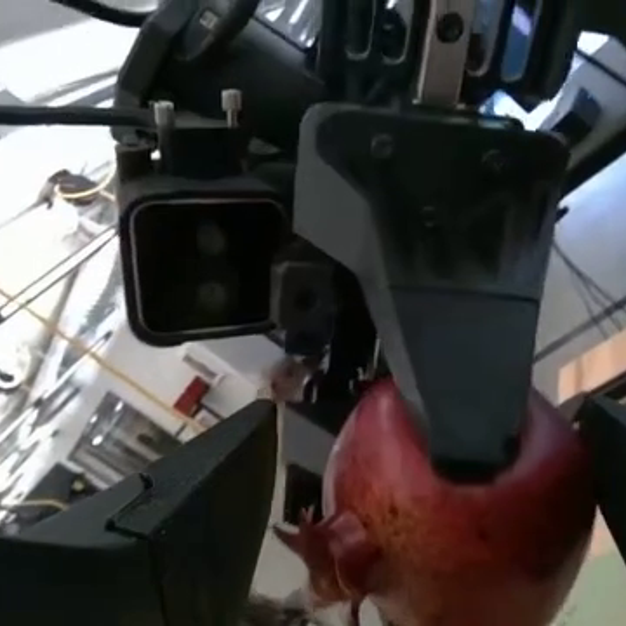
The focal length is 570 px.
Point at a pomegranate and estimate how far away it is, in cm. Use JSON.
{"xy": [459, 553], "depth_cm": 7.6}
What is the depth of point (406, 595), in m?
0.08
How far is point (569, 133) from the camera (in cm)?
102.8
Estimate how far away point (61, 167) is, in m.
3.85
